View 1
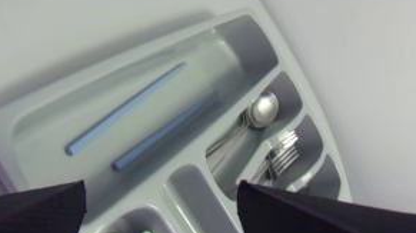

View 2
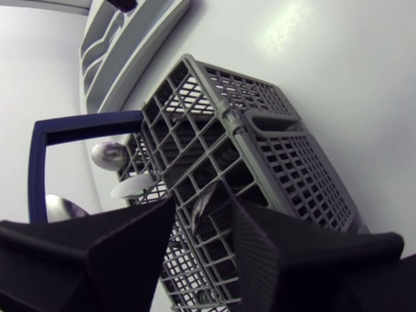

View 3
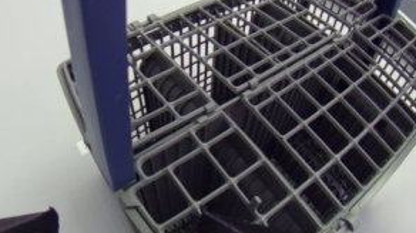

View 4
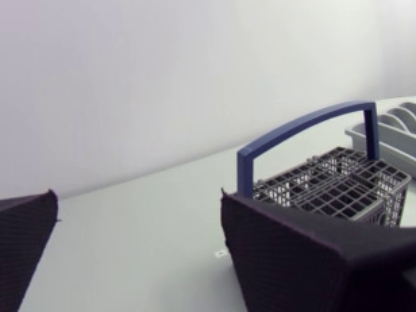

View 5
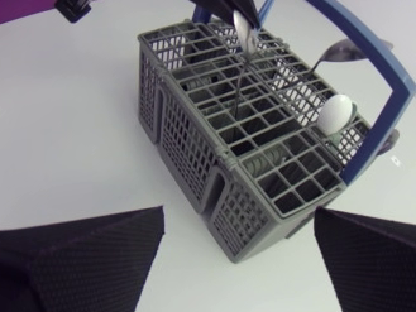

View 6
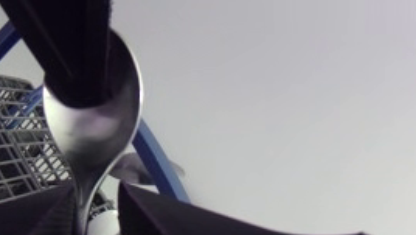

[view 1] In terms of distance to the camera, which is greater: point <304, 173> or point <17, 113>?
Point <304, 173>
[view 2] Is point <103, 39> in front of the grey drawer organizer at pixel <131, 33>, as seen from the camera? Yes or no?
No
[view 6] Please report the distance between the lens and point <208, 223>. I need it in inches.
Around 2.6in
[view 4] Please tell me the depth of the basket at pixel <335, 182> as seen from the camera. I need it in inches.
Around 14.5in
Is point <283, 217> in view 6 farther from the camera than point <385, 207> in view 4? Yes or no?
Yes
